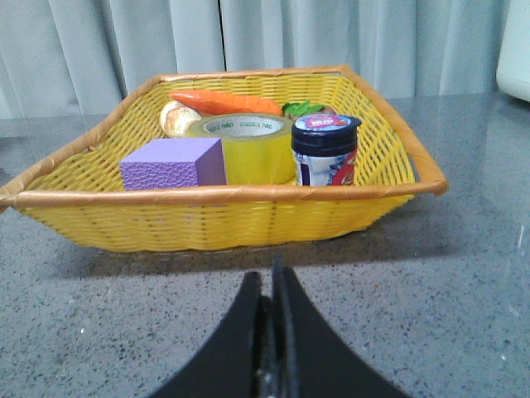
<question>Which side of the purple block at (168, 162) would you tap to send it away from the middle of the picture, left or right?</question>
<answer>right</answer>
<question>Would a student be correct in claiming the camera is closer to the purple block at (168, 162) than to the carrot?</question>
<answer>yes</answer>
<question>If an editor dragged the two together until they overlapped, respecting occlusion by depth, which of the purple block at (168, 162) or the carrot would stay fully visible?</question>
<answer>the purple block</answer>
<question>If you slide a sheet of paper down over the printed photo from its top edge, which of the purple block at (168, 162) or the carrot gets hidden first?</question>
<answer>the carrot</answer>
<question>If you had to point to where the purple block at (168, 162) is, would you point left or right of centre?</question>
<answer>left</answer>
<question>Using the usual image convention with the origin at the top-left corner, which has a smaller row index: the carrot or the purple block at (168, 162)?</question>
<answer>the carrot</answer>
